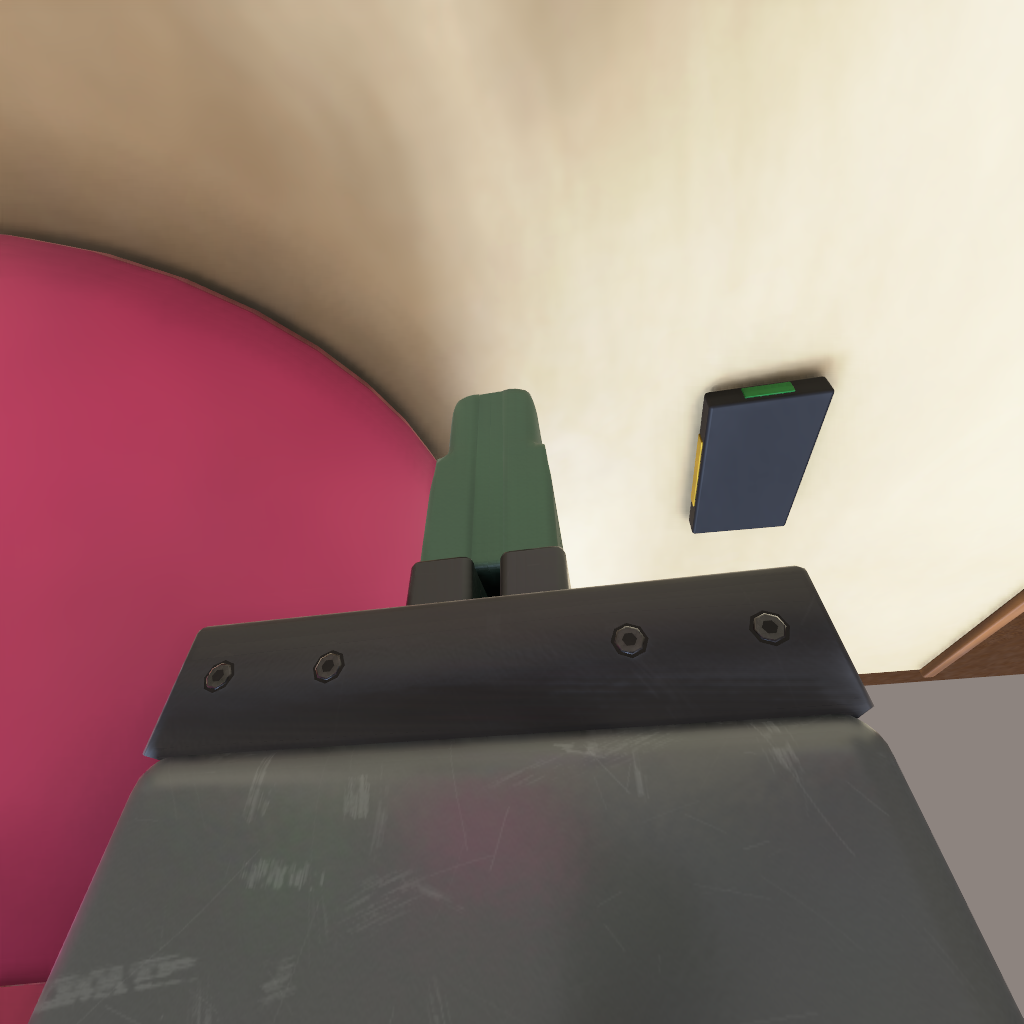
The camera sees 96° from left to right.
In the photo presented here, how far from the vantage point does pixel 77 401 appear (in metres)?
0.138

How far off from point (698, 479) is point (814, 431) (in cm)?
6.4

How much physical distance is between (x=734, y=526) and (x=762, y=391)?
106 mm

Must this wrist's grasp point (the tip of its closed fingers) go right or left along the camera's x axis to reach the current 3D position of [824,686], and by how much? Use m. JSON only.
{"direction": "right", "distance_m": 0.038}

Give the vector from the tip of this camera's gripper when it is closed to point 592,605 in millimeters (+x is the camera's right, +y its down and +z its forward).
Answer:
(13, 32, -64)

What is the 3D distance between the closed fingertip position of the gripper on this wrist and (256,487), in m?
0.090

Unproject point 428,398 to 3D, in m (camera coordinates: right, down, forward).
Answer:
(-0.045, -0.062, 0.250)

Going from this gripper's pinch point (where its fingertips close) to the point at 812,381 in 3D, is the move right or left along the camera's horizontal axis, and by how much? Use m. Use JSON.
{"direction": "right", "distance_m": 0.157}

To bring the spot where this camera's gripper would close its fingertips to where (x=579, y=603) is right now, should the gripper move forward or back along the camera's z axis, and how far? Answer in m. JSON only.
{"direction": "back", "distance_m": 0.064}

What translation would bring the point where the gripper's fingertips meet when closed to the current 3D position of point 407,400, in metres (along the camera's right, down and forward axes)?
(-0.055, -0.042, 0.121)

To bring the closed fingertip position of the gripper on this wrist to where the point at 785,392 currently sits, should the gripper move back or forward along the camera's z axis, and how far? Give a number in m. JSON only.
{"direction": "forward", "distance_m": 0.105}

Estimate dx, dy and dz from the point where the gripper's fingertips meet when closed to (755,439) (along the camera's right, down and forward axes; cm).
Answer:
(13.7, -2.2, 12.5)

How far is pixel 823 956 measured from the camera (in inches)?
1.58

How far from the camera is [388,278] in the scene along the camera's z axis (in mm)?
202

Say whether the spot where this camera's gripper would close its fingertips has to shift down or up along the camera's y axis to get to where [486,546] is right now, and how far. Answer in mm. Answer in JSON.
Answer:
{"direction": "down", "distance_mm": 25}

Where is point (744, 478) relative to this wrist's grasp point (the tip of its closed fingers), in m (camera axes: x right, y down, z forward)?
(0.142, -0.002, 0.148)

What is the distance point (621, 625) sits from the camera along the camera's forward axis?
0.207 ft

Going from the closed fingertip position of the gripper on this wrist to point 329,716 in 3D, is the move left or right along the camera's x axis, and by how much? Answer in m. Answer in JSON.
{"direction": "left", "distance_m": 0.023}

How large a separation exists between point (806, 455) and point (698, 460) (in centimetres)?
5.8

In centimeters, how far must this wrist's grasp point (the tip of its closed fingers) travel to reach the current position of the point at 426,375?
12.8
